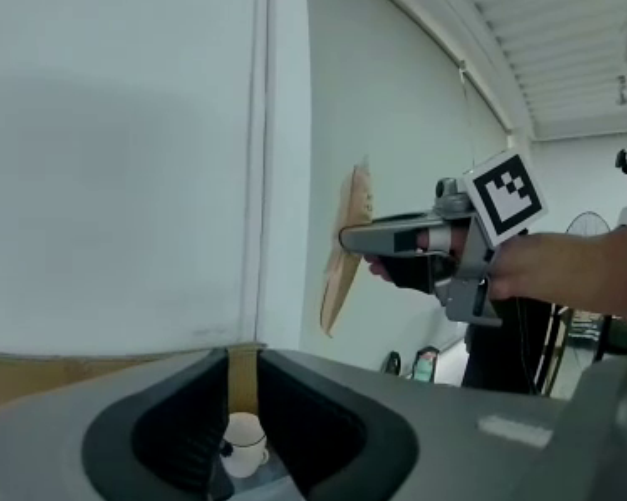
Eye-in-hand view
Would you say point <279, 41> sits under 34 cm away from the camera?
No

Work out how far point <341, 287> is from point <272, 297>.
Roughly 21.3 cm

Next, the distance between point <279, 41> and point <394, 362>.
Roughly 127.6 cm

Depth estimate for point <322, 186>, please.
Roughly 78.8 cm

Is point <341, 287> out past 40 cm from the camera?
No

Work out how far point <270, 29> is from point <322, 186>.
Roughly 46.4 cm

